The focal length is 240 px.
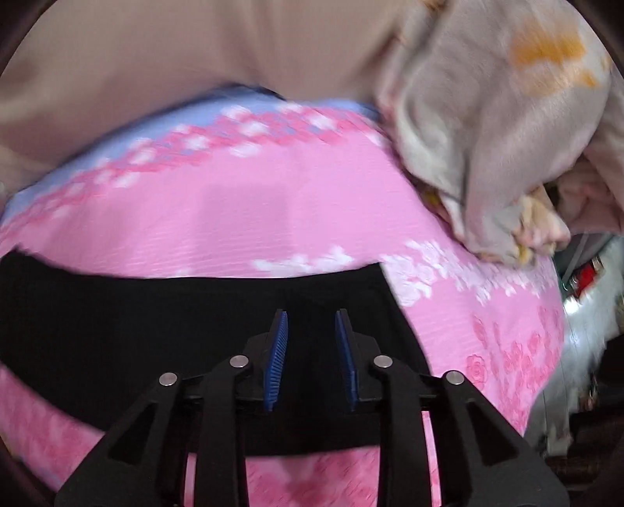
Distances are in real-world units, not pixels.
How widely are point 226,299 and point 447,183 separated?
279 mm

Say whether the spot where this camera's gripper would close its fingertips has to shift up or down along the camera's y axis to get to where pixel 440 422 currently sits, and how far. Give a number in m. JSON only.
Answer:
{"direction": "down", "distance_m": 0.019}

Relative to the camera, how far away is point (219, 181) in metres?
0.26

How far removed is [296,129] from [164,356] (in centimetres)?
31.3

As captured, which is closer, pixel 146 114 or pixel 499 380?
pixel 499 380

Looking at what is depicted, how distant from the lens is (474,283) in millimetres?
233

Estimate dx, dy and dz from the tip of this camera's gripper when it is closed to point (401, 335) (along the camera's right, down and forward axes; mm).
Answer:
(74, 33, 58)

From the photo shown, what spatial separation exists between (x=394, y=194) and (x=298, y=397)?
0.23 meters

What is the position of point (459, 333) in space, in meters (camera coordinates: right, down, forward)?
(0.148, 0.080, 0.201)

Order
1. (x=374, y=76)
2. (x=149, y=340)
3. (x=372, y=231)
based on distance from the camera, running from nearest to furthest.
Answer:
(x=149, y=340), (x=372, y=231), (x=374, y=76)

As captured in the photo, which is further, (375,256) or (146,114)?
(146,114)

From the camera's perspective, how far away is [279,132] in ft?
0.97

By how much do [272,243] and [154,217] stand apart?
0.505ft

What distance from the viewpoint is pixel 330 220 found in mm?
242

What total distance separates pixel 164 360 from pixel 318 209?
0.688ft

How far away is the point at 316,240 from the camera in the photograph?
9.14 inches

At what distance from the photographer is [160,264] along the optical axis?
0.21m

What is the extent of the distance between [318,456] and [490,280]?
27.4 centimetres

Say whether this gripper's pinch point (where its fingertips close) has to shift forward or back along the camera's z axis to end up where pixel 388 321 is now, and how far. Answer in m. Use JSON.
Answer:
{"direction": "forward", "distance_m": 0.065}

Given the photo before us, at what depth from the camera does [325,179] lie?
0.869 ft

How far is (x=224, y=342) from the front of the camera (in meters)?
0.18

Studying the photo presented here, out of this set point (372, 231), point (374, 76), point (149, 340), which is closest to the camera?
point (149, 340)

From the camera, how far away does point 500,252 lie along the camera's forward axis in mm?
248

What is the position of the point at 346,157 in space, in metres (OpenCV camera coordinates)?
(0.041, -0.122, 0.282)

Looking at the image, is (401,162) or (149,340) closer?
(149,340)

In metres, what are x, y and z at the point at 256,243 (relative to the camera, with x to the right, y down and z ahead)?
(-0.055, -0.010, 0.227)

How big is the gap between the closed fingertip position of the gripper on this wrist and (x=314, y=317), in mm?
67
